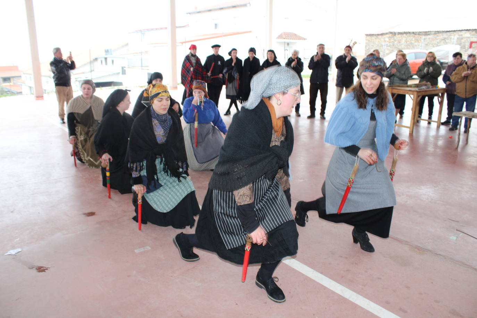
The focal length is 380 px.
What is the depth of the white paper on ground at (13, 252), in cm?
313.5
